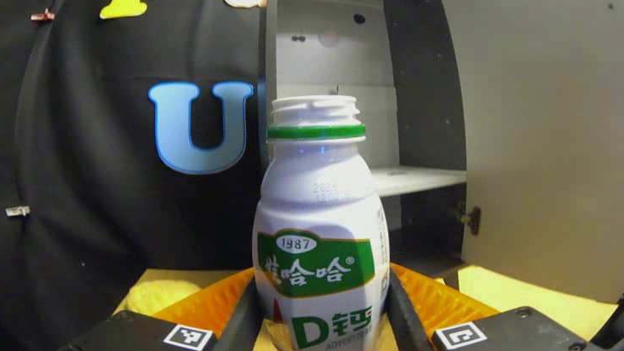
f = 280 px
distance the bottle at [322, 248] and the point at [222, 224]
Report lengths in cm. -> approx. 80.6 cm
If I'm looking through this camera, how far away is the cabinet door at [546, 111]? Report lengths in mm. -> approx. 274 mm
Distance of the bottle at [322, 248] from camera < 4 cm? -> no
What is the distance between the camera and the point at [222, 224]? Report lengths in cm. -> approx. 83.0 cm
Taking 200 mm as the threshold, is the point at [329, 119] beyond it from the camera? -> no
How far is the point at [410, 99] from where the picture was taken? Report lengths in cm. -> approx. 64.5 cm
